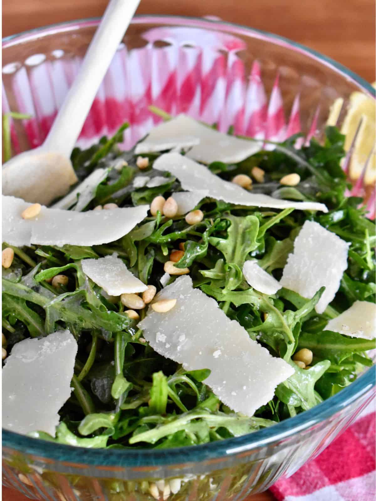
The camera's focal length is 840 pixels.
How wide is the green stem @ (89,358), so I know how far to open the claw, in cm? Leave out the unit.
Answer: 0.3
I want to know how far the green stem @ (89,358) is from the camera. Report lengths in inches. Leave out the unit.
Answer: 16.2
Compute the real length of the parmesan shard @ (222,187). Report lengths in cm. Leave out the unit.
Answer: 9.9
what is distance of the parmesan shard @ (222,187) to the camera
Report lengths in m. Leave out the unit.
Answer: 0.466
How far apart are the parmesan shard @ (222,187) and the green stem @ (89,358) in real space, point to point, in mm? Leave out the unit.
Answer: 124
